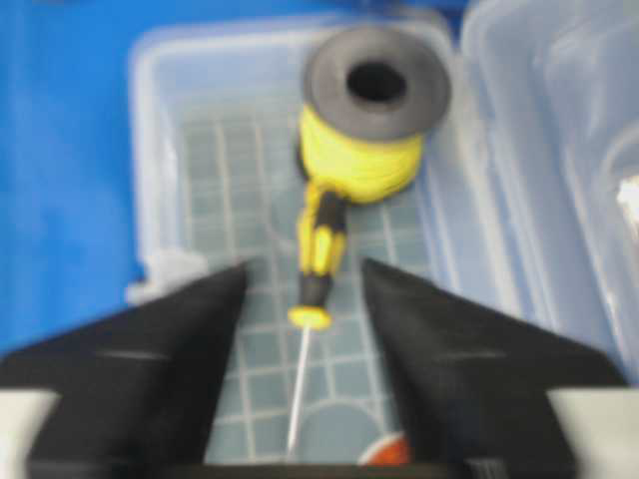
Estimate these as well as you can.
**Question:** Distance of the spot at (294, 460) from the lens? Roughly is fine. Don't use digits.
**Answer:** thirty-six centimetres

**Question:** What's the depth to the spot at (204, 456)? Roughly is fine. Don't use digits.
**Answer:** twelve centimetres

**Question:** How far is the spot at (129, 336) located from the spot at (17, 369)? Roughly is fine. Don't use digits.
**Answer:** two centimetres

